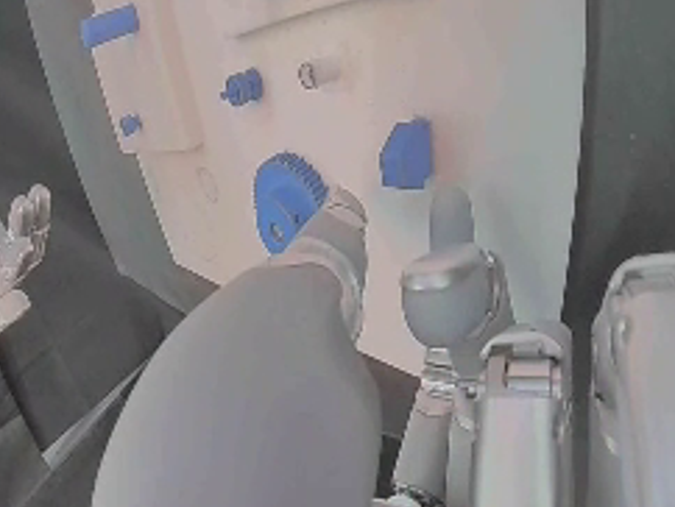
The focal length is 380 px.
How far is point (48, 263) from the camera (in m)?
0.884
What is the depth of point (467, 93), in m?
0.126
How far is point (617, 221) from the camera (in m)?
0.118
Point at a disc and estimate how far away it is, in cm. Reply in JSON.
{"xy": [285, 201], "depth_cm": 19.3}
